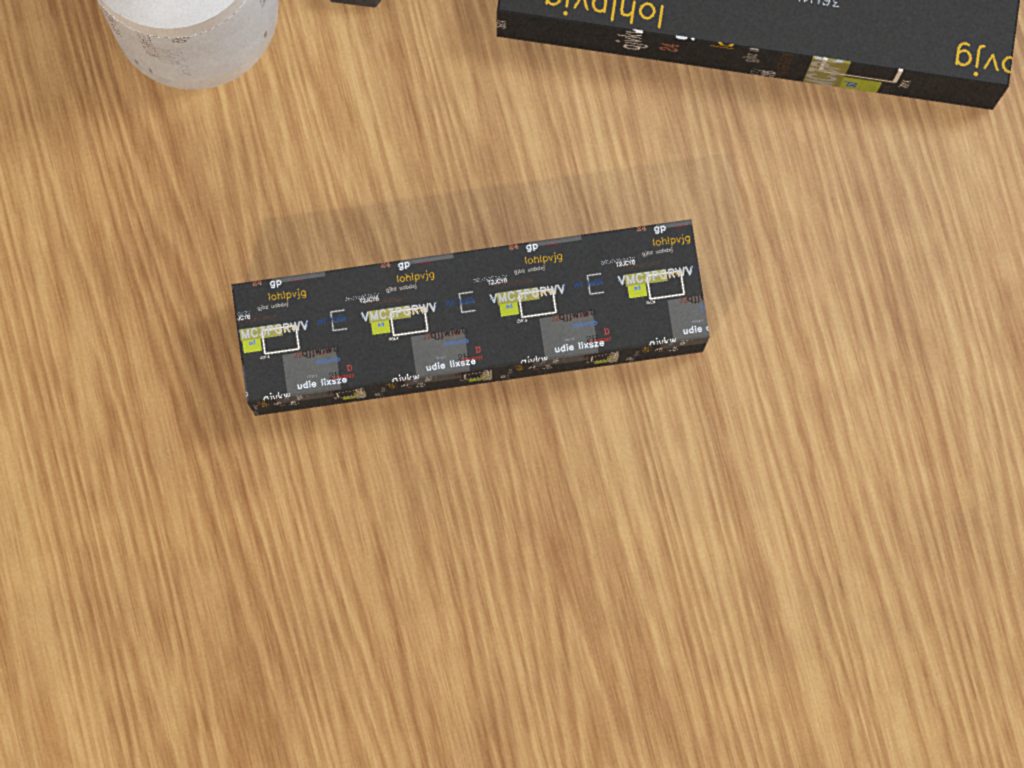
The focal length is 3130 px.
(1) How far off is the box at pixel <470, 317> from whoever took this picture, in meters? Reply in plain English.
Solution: The estimated depth of the box at pixel <470, 317> from the camera is 1.21 m.
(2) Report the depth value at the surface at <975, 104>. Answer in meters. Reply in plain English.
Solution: The distance between the camera and the surface at <975, 104> comes out to 1.26 m.
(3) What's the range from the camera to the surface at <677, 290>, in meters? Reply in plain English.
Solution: Looking through the camera, the surface at <677, 290> is about 1.22 m away.
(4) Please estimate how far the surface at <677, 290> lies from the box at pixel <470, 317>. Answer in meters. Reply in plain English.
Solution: The actual distance between the surface at <677, 290> and the box at pixel <470, 317> is close to 0.08 m.
